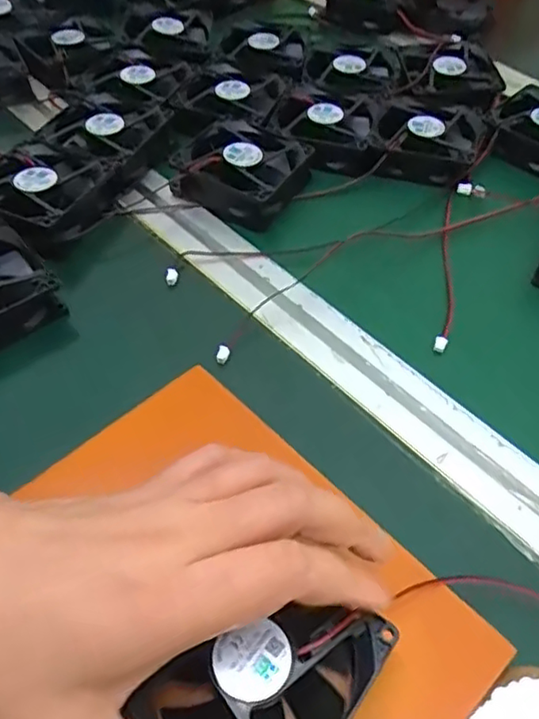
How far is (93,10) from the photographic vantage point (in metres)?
0.648

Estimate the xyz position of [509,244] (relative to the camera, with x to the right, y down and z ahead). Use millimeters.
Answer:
(173, -83, 443)

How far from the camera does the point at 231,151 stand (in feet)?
1.459

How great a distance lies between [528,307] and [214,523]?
1.127ft

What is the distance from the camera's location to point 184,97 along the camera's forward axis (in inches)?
19.88

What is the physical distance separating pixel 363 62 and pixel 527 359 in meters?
0.291

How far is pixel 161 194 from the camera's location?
455mm

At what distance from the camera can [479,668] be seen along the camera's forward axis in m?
0.245

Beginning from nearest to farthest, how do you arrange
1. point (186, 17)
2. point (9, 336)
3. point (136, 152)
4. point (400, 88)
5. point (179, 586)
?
1. point (179, 586)
2. point (9, 336)
3. point (136, 152)
4. point (400, 88)
5. point (186, 17)

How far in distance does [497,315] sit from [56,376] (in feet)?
1.057

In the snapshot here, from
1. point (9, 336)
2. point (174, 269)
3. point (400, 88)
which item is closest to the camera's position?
point (9, 336)

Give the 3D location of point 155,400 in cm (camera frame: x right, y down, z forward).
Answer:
(-5.9, 2.1, 32.1)

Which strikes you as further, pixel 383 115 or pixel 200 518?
pixel 383 115

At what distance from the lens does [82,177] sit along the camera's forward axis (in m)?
0.435

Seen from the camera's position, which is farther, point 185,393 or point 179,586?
point 185,393

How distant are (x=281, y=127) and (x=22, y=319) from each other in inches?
9.87

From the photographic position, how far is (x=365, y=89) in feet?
1.710

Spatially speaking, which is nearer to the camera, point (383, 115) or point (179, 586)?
point (179, 586)

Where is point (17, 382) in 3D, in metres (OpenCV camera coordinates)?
(-0.162, 0.015, 0.396)

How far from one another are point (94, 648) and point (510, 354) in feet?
1.278

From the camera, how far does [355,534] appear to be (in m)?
0.222

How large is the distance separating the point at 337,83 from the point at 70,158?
0.235 meters

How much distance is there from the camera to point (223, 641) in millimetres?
223
